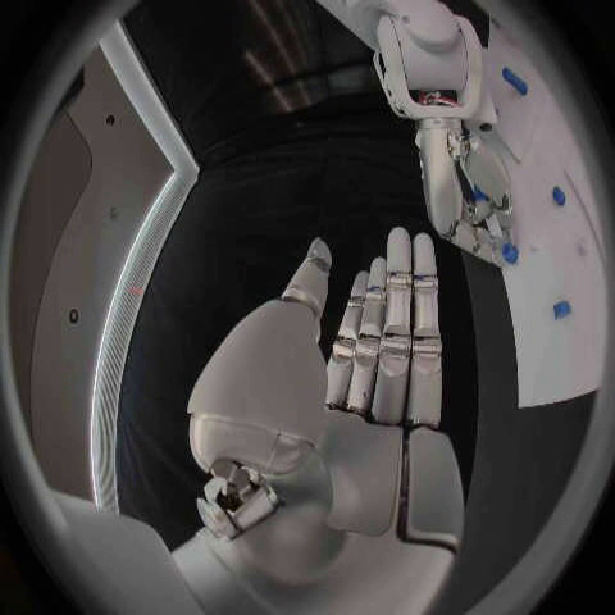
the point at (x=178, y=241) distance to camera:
100.3 cm.
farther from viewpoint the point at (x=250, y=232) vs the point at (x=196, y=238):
The point at (x=196, y=238).
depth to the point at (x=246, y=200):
86.8 cm.
